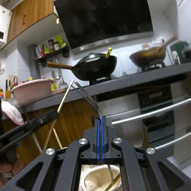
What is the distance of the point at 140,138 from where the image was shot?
1.628 feet

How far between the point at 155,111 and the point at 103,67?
0.424m

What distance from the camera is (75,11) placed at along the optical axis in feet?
2.475

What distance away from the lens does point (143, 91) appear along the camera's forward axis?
475 millimetres

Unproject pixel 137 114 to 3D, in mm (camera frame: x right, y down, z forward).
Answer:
(206, 92, 486)

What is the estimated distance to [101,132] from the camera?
0.096 m

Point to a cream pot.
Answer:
(98,185)

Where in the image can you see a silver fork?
[85,94]

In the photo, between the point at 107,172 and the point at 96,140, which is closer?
the point at 96,140

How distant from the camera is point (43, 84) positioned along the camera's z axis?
57.1cm

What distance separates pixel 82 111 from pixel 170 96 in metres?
0.463

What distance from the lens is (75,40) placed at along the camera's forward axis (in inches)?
37.59

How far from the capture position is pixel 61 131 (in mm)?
562

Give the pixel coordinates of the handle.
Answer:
(111, 173)

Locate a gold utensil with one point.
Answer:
(111,185)

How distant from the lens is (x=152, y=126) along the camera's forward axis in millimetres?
479

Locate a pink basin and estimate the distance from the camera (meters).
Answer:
(33, 91), 0.527 meters

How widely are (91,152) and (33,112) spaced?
637 millimetres

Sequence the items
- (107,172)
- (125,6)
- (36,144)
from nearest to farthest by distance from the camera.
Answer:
(107,172) → (36,144) → (125,6)

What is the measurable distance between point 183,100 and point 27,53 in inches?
61.46

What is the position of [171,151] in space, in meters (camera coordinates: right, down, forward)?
(0.458, 0.345, 0.461)
